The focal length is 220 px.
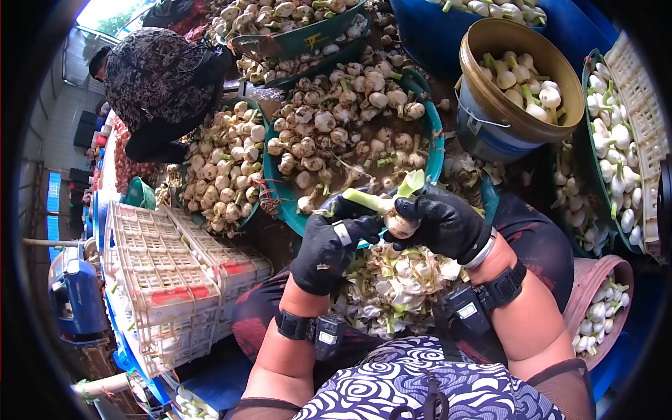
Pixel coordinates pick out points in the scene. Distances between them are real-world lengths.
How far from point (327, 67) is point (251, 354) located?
846 millimetres

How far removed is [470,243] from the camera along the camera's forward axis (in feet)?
0.686

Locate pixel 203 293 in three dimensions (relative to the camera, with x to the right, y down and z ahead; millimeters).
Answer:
(-396, 233, 464)

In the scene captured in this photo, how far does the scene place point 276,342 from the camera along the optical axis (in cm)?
24.5

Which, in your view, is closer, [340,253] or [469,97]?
[340,253]

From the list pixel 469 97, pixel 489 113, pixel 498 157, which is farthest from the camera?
pixel 498 157

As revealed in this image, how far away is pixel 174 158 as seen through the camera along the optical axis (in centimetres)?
92.6

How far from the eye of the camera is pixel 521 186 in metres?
0.585

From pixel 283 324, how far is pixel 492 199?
2.109 ft

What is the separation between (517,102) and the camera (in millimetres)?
379

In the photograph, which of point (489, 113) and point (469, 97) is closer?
point (489, 113)

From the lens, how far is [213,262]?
1.861 feet

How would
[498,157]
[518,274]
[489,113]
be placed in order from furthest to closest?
[498,157]
[489,113]
[518,274]

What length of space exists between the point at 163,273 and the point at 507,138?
3.111 feet

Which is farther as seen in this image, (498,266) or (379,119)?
(379,119)

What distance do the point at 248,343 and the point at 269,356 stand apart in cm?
8.7

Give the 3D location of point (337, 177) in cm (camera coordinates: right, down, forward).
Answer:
(-3.1, -9.5, 64.8)

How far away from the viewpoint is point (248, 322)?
0.304 metres

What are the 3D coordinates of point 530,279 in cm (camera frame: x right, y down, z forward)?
(21.5, 8.2, 17.3)

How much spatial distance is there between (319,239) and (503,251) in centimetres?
21.5

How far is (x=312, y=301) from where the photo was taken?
26.1cm

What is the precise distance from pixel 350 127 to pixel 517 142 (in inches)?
18.41

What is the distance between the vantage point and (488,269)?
0.200m
